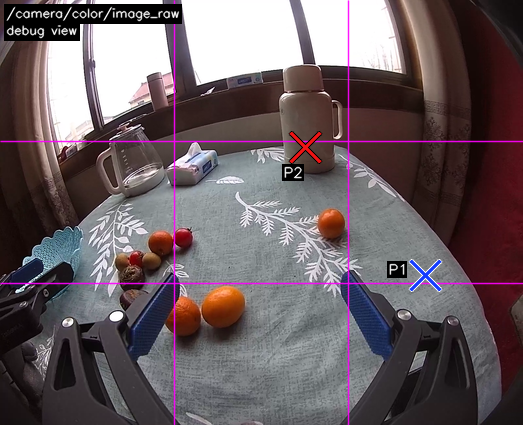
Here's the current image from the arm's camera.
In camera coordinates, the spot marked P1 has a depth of 16.5 cm.
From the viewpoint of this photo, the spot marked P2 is 41.2 cm away.
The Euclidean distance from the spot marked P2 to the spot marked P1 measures 34.1 cm.
